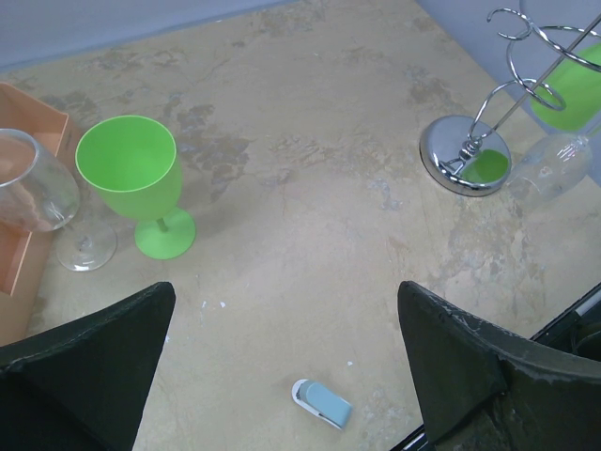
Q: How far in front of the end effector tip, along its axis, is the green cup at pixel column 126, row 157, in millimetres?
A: Approx. 215 mm.
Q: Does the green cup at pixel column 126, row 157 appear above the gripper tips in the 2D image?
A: Yes.
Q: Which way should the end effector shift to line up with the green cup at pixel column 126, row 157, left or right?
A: Should be left.
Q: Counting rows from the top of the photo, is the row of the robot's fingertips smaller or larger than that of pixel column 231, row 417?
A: The row number is smaller for the robot's fingertips.
